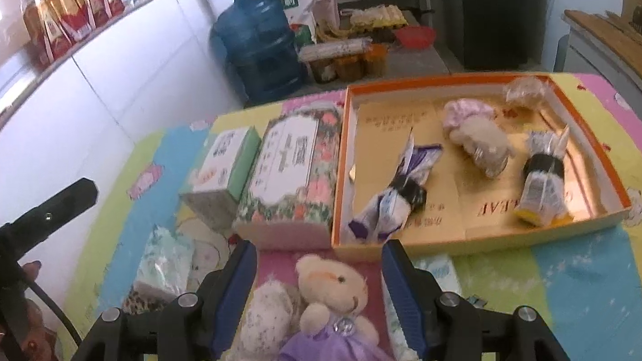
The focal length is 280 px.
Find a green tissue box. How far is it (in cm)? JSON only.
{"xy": [222, 170], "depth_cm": 25.7}
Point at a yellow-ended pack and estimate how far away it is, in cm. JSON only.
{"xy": [544, 179], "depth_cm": 18.9}
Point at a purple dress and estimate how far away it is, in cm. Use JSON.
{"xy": [331, 324], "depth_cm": 15.9}
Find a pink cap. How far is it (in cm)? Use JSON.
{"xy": [467, 112], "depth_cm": 25.8}
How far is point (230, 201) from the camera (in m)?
0.253
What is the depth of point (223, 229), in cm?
29.7
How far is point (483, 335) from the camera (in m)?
0.060
